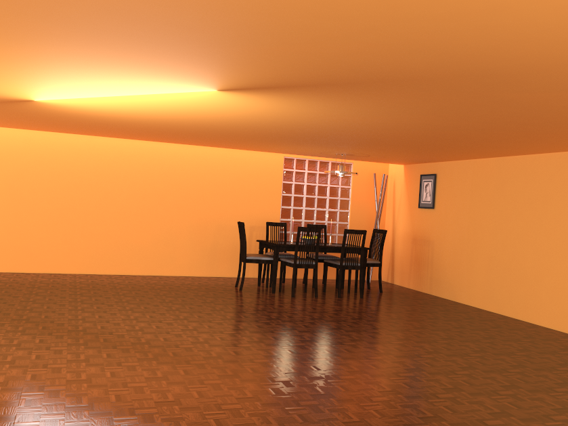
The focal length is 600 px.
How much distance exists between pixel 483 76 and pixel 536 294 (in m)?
3.79

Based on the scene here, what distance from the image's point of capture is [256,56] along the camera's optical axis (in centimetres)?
281

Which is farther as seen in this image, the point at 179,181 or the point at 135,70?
the point at 179,181

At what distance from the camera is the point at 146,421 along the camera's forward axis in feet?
9.00

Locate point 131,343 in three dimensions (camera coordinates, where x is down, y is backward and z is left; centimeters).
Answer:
(91, -417, 106)

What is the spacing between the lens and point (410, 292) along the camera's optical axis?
781cm

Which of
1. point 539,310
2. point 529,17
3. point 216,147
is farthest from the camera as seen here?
point 216,147

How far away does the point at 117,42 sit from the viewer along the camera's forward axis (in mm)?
2709

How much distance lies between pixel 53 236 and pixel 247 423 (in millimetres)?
5423

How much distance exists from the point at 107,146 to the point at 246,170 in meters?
1.87

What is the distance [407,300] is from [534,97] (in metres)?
4.12

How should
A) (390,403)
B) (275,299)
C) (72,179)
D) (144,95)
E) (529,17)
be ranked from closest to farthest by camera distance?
(529,17)
(390,403)
(144,95)
(275,299)
(72,179)

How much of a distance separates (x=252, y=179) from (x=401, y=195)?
215 cm

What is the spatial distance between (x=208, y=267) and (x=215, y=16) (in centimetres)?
611

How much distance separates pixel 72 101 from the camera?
458 centimetres

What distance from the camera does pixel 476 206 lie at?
23.0ft

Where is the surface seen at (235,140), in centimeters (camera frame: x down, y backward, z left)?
(-81, -667, 54)

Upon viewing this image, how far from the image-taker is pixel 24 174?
7321 mm

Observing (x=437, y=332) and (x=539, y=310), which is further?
(x=539, y=310)

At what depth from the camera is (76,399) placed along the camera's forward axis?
2968 millimetres

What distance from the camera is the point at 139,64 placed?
3141 mm

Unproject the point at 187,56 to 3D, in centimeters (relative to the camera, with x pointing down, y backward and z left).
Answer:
(-76, -290, 46)
